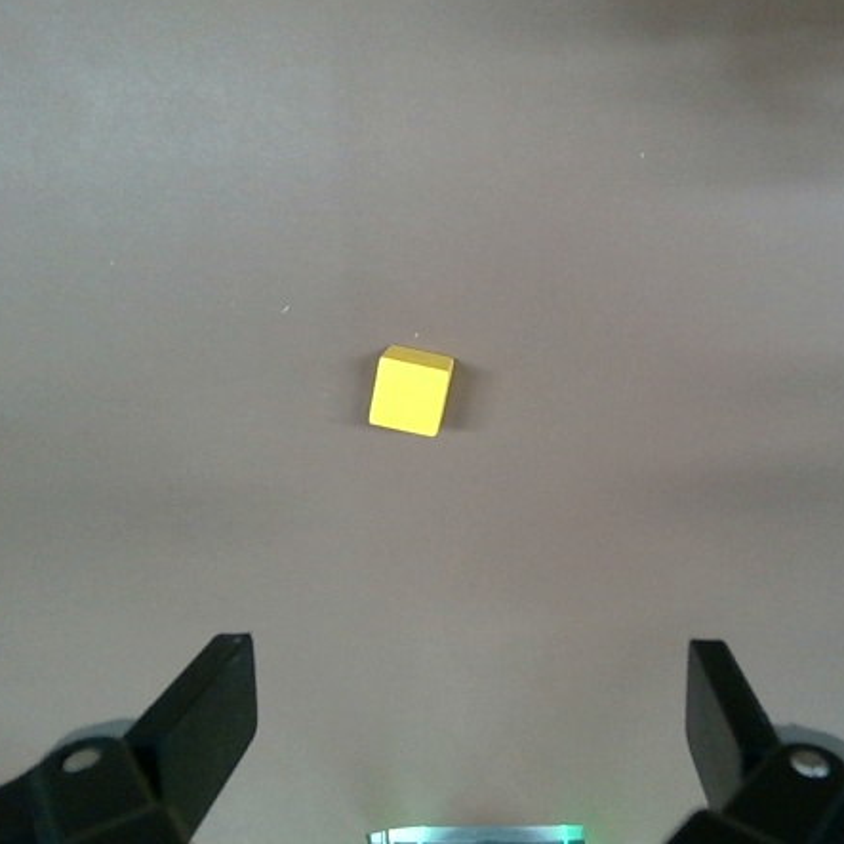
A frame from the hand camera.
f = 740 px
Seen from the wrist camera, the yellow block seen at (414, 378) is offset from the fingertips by 6.4 centimeters to the left.
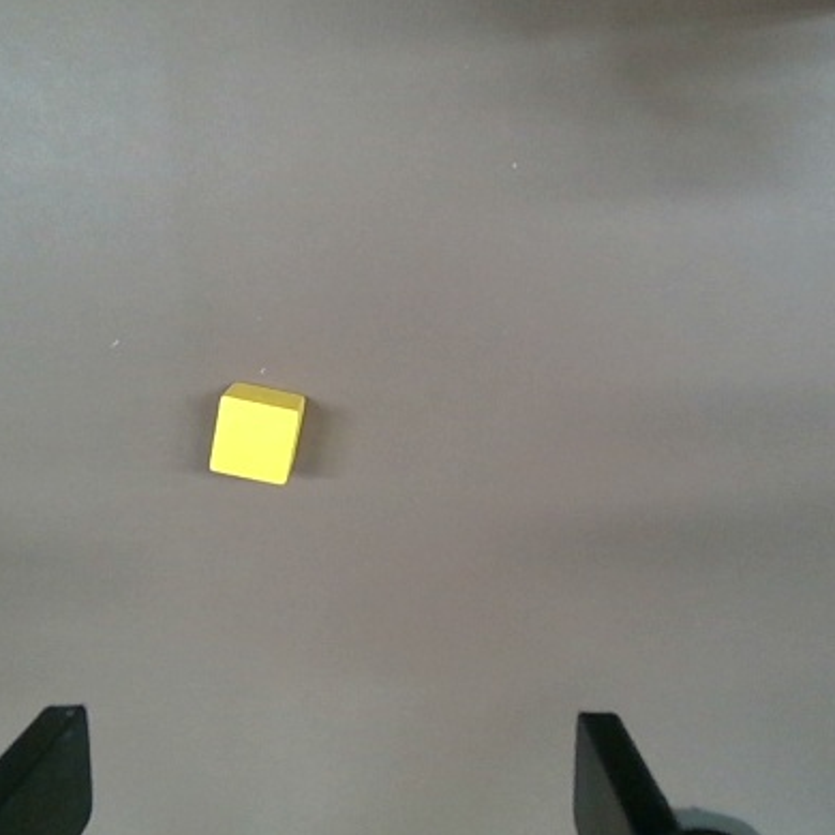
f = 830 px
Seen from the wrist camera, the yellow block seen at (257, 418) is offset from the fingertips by 7.1 centimeters to the left.
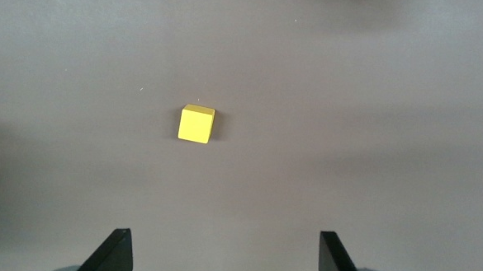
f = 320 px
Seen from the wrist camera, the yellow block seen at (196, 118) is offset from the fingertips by 7.1 centimeters to the left.
